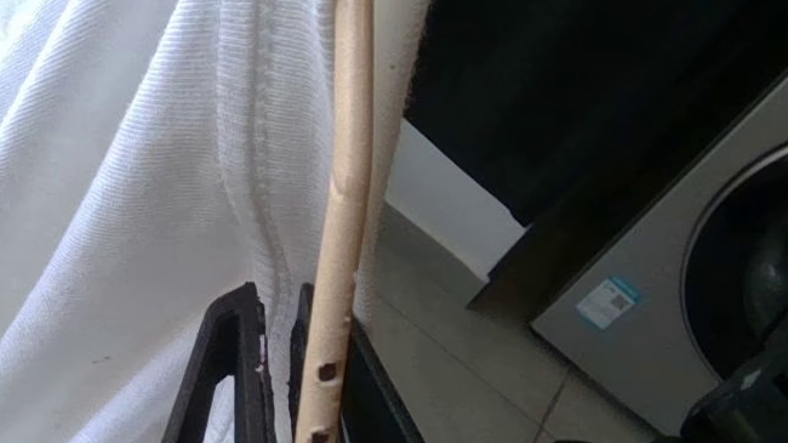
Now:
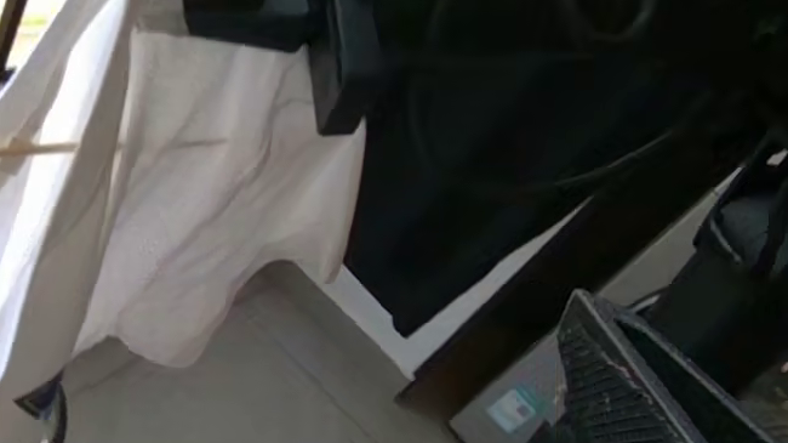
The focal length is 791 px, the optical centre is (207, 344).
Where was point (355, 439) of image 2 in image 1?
[433, 356]
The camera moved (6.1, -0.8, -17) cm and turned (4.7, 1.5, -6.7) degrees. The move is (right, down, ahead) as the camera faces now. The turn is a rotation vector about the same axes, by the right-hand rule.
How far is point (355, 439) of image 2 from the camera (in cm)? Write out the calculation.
Match in image 1: (433, 356)
Lens distortion: small
Corrected for the turn = (433, 356) rotated by (-4.7, -1.5, 6.7) degrees = (405, 446)
Disparity in x = 405 - 355 = 50 px
Pixels from centre = 405 - 207 = 198 px
Depth = (focal length * move right - pixels from centre * move ahead) / disparity = (791 * 6.1 - 198 * (-17)) / 50 = (4825.1 - (-3366)) / 50 = 8191.1 / 50 = 163.8 cm
